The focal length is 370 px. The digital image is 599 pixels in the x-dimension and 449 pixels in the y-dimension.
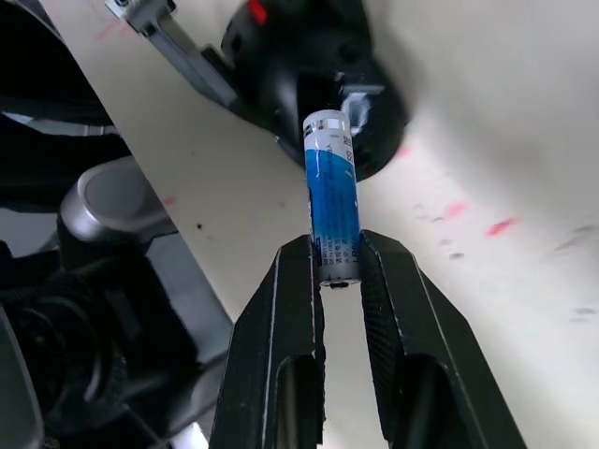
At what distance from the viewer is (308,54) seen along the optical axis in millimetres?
153

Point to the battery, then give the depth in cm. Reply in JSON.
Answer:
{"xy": [332, 209], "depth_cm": 9.8}

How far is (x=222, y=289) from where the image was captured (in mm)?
198

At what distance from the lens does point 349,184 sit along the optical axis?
10.3cm

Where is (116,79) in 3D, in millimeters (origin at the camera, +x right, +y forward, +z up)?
(-113, 224, 88)

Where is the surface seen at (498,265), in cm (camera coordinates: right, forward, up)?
(8.5, 15.5, -1.9)

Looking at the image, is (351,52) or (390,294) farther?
(351,52)

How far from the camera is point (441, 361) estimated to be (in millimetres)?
59

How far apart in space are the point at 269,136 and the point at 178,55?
57 mm

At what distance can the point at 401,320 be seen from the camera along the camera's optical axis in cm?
6.3

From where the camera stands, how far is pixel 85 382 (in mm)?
279

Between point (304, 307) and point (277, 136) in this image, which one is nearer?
point (304, 307)

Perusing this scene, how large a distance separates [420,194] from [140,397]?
0.291 metres

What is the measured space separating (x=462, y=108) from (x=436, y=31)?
3.8 centimetres

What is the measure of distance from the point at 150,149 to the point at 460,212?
17.2cm

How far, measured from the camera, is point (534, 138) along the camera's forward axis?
0.151 m

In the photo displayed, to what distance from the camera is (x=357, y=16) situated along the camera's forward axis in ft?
0.520

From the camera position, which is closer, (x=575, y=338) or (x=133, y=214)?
(x=575, y=338)
